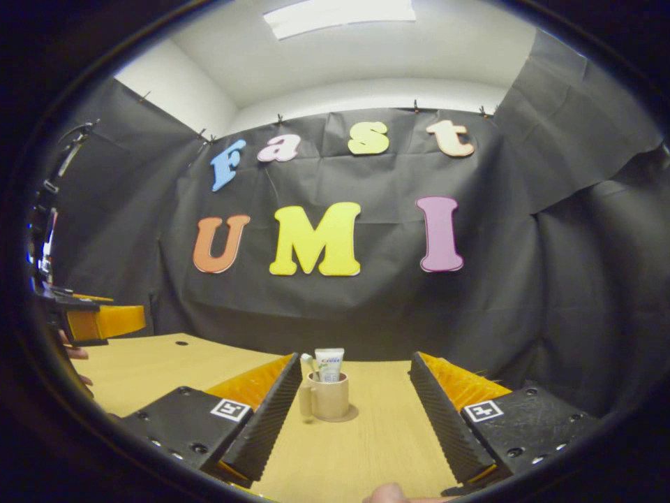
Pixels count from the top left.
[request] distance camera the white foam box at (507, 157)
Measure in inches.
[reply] I'd need a view that shows the white foam box, and this one doesn't.
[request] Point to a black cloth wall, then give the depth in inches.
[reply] (540, 279), 21.2 inches
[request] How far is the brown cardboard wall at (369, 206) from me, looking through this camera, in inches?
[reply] There isn't a brown cardboard wall in this view.
